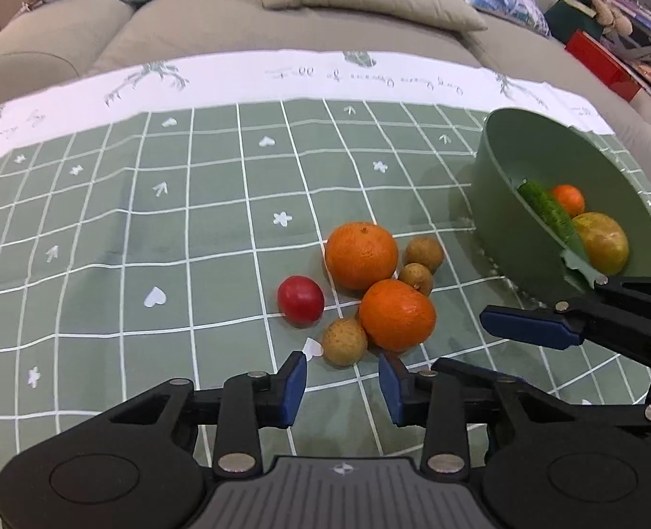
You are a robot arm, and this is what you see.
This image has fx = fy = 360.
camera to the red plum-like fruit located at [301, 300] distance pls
approx. 8.1 inches
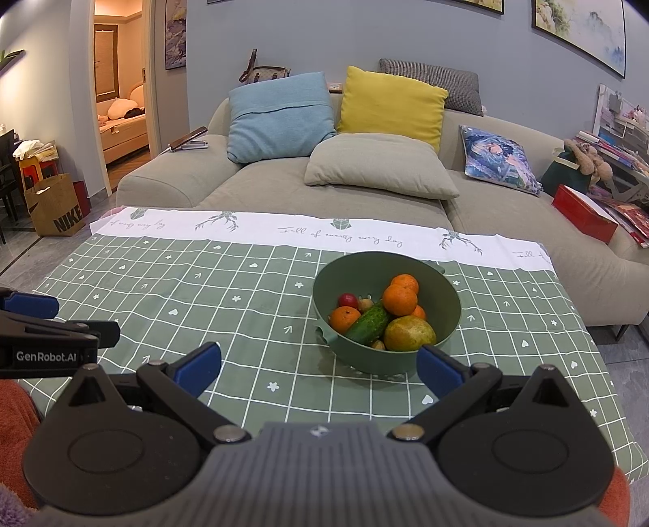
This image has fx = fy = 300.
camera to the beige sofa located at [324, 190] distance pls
approx. 33.0 inches
